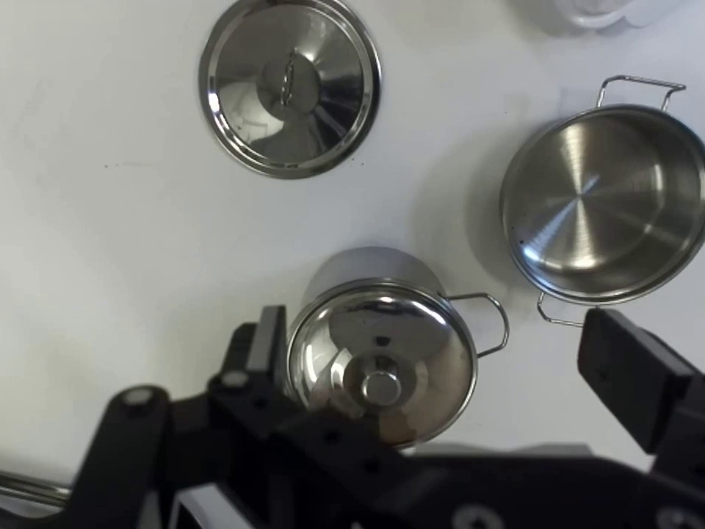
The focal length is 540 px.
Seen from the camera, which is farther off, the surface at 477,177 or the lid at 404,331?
The surface at 477,177

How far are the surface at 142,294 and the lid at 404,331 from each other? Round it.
17 centimeters

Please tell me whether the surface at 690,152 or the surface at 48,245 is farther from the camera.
The surface at 48,245

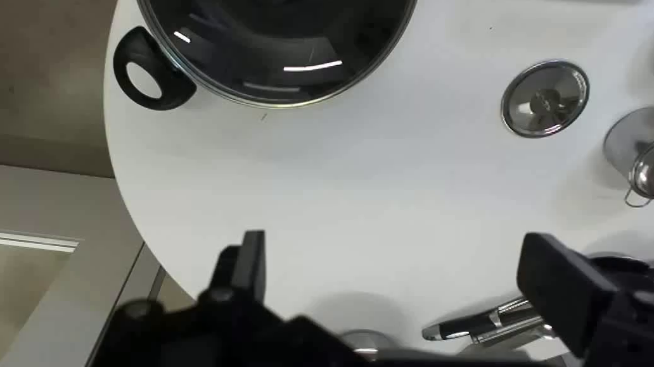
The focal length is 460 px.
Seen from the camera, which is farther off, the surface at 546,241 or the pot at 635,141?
The pot at 635,141

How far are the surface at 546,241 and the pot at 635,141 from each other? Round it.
52 centimeters

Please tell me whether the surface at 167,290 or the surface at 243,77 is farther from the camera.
The surface at 167,290

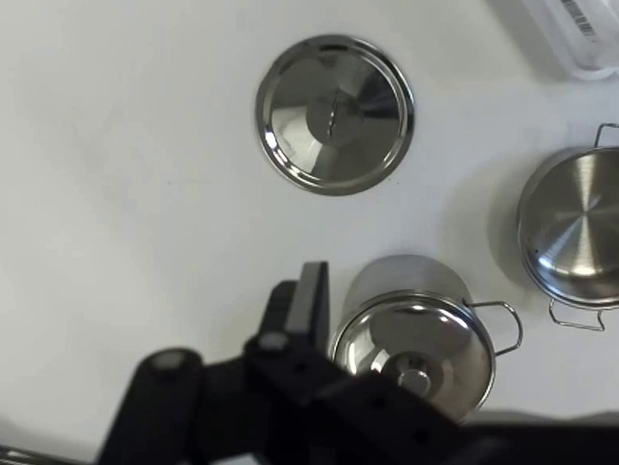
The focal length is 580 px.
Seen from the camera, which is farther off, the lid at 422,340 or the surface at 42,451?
The surface at 42,451

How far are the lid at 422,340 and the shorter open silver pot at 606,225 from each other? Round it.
14 centimeters

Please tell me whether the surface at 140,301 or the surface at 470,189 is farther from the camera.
The surface at 140,301

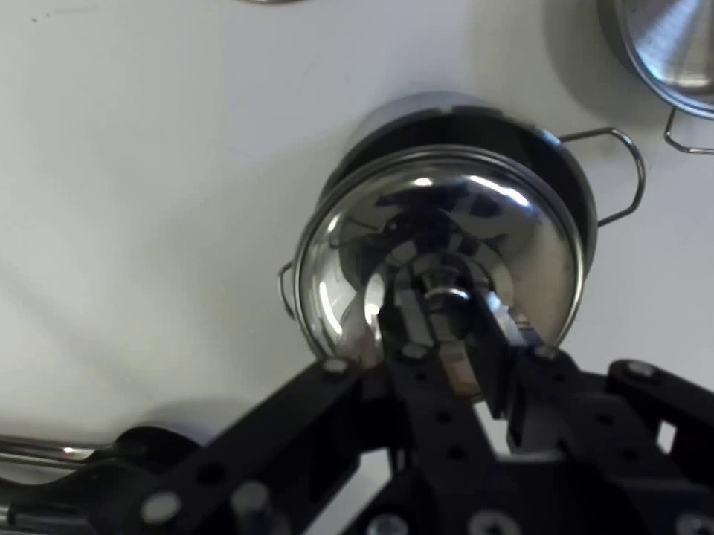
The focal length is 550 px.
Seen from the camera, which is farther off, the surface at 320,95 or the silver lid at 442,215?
The surface at 320,95

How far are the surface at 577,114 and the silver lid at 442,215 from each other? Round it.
11 centimeters

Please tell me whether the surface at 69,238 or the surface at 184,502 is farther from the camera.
The surface at 69,238

